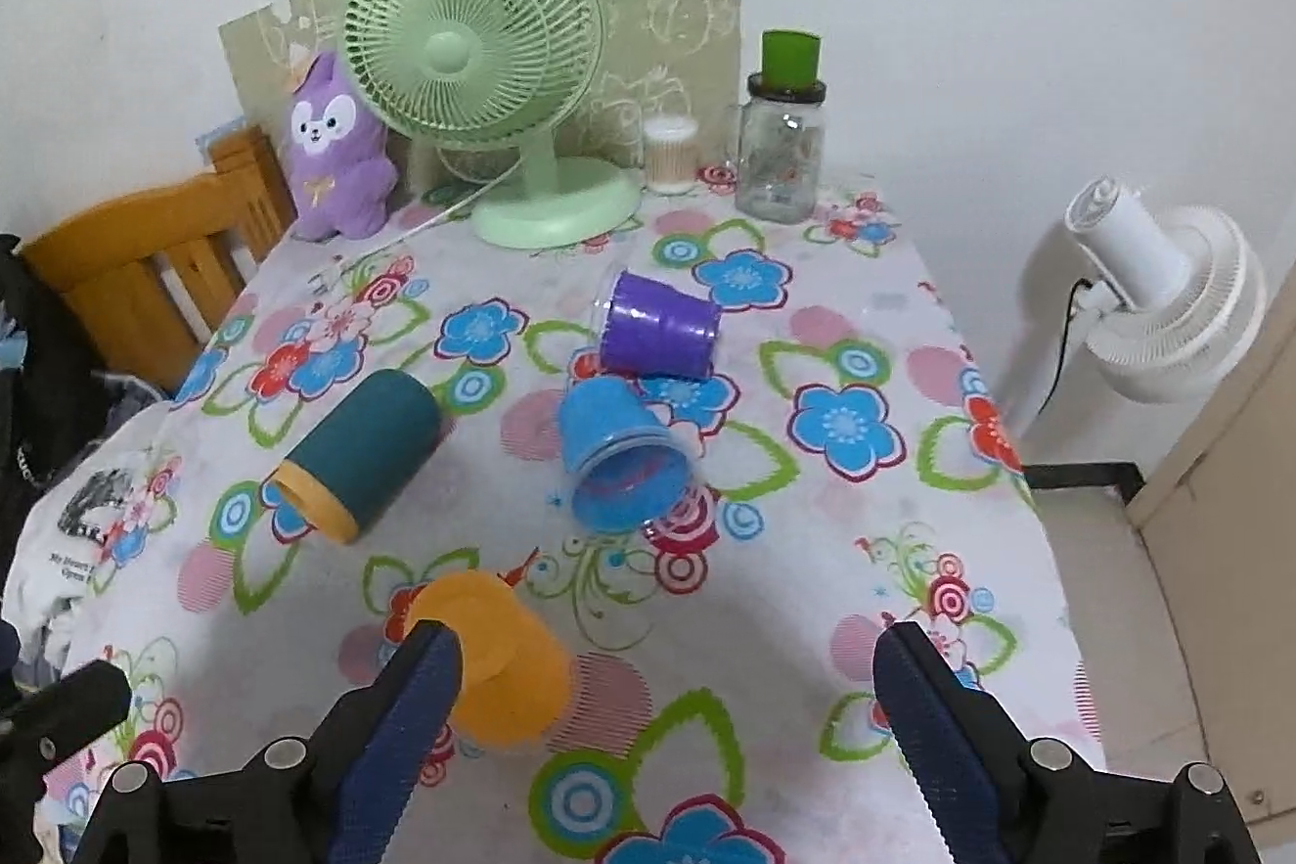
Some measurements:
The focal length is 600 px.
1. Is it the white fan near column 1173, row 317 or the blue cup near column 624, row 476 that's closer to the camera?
The blue cup.
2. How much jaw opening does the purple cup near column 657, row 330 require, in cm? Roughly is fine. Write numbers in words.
Seven centimetres.
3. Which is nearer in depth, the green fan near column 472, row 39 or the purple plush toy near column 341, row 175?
The green fan.
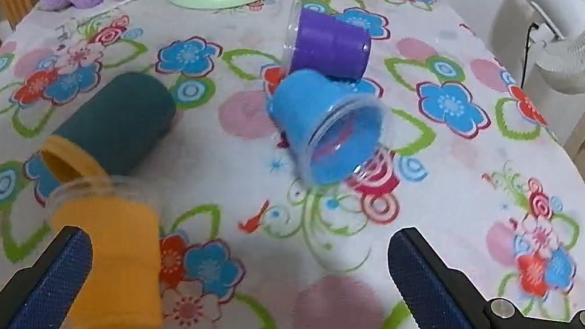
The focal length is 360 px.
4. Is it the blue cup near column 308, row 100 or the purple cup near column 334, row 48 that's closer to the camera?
The blue cup.
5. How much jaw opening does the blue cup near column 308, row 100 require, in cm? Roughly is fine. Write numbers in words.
Seven centimetres.
